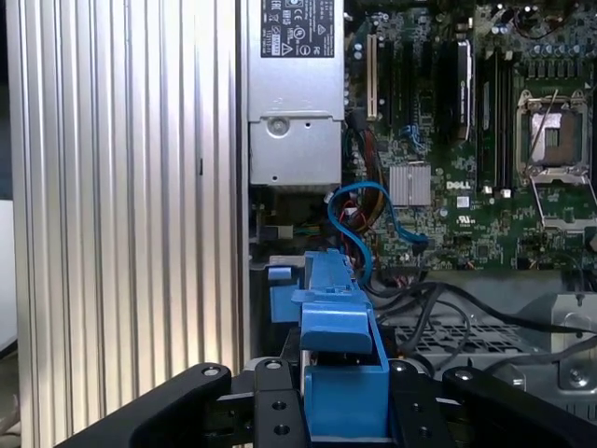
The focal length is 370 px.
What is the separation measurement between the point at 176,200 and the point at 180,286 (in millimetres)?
98

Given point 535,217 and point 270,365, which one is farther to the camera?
point 535,217

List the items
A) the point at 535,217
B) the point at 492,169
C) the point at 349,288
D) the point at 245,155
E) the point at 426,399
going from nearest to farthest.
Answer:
the point at 426,399, the point at 349,288, the point at 245,155, the point at 492,169, the point at 535,217

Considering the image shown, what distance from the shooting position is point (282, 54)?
248mm

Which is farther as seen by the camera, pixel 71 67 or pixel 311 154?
pixel 71 67

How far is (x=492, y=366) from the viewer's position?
30.1cm

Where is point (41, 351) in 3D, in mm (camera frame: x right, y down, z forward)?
(-296, 141, 421)

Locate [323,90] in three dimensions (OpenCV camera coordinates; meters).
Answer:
(0.017, -0.094, 0.249)

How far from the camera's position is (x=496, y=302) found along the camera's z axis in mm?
413

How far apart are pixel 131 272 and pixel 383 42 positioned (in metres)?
0.376

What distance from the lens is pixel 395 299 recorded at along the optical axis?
15.93 inches

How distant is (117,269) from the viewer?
1.377 feet

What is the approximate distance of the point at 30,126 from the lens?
41.6 cm

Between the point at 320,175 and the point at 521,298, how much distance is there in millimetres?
309

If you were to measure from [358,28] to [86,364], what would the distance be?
1.574ft

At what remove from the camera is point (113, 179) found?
418mm

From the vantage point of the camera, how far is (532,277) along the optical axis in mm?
412

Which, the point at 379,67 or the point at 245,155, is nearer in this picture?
the point at 245,155

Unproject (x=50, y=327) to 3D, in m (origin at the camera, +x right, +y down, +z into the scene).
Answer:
(-0.286, 0.114, 0.423)

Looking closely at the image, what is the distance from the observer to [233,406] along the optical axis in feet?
0.345

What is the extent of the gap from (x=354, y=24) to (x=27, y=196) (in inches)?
16.17

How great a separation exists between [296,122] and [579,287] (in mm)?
378

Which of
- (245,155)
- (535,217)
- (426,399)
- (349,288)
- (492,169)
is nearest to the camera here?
(426,399)
